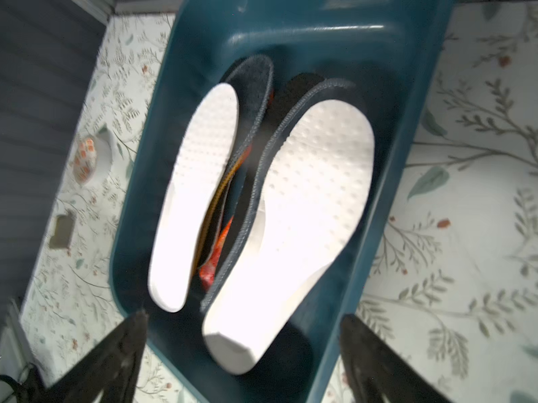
- Seen in the photo, is the dark teal storage box at (374, 42) positioned left or right of the white insole at (208, 140)? Format: JSON
- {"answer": "right"}
- With respect to the white insole at (208, 140), does the dark teal storage box at (374, 42) appear down or up in the frame? Format: JSON
- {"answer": "up"}
